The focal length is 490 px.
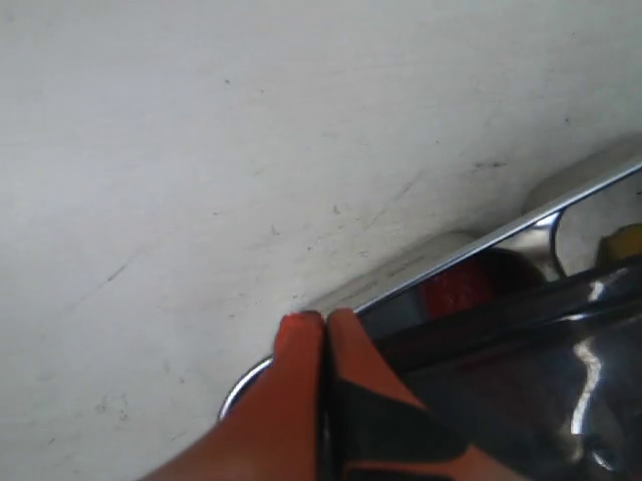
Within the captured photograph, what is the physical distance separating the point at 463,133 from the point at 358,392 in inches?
5.56

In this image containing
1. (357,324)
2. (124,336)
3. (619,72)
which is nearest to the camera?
(357,324)

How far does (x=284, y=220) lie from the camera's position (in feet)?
0.682

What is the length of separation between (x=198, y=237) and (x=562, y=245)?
15.1 centimetres

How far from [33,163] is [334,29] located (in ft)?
0.438

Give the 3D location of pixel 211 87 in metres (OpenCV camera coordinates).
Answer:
(-0.043, -0.051, 0.195)

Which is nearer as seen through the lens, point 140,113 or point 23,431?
point 140,113

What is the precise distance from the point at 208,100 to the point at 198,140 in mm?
17

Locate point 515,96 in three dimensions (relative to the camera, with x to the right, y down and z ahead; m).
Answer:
(0.076, -0.047, 0.193)

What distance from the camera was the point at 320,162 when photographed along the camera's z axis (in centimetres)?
20.1

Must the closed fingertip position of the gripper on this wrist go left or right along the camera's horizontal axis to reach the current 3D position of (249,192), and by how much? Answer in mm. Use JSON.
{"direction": "left", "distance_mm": 31}

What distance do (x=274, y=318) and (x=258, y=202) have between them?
5.2 cm

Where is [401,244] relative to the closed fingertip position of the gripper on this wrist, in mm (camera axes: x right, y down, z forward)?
(33, -21, 89)

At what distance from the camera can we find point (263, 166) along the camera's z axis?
20.2cm

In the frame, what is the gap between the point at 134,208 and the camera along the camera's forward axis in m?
0.208

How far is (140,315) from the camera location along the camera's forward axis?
22.0 centimetres

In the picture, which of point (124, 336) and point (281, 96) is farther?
point (124, 336)

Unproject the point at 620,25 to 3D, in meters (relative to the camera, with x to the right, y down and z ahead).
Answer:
(0.112, -0.072, 0.185)

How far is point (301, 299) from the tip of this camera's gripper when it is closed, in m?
0.097

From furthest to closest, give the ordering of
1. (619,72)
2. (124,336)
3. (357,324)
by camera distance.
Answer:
(124,336) > (619,72) > (357,324)

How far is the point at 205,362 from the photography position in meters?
0.224

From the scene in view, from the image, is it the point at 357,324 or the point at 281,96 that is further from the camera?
the point at 281,96

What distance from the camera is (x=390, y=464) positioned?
0.198 feet

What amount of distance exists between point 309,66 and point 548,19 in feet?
0.297

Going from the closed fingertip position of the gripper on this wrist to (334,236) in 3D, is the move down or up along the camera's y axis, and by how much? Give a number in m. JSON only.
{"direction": "up", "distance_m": 0.024}

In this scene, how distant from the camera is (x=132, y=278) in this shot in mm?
216

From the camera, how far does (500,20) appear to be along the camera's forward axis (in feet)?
0.610
